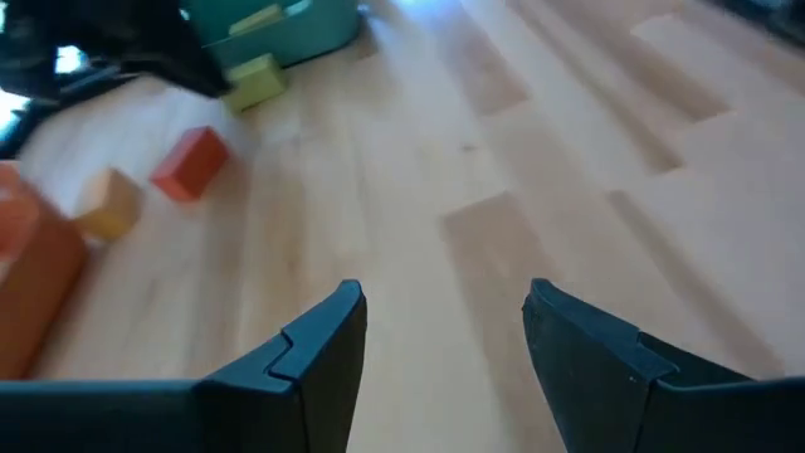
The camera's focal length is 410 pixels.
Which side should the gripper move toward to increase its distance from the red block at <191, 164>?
right
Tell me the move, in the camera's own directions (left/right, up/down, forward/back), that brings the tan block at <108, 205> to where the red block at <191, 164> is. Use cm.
6.6 right / 3.5 up / 0.6 forward
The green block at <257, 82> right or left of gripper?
left
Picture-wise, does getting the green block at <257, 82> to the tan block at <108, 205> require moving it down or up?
down
